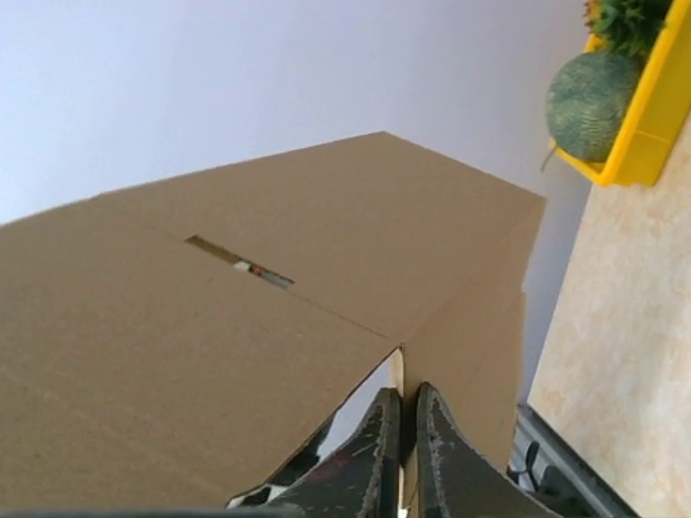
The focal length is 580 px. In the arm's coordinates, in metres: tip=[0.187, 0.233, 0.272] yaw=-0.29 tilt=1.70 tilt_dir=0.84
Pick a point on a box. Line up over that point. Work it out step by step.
Box: pixel (160, 336)
Spot straight below the gripper: (412, 398)
Gap right in the image ≈ 0.008 m (measured in the arm's xy plane; from this camera angle, the point appears left of the landing spot)
Gap up in the image ≈ -0.017 m (measured in the arm's xy plane; from this camera angle, the point appears above the landing spot)
Image right, in the arm's axes = (cos(yaw), sin(yaw)) = (cos(-0.29), sin(-0.29)) = (0.958, -0.286)
Image up, in the arm's axes = (-sin(yaw), cos(yaw)) = (0.286, 0.958)
Move = gap right · image right + gap up · image up = 0.008 · (0.958, -0.286) + (-0.017) · (0.286, 0.958) = (0.003, -0.019) m
Target = tip + move = (0.187, 0.233) + (0.003, -0.019) = (0.190, 0.214) m
Distance to move = √(0.003² + (-0.019)²) = 0.019 m
Lined up to begin with (within 0.02 m)? 0.019 < 0.02, so yes
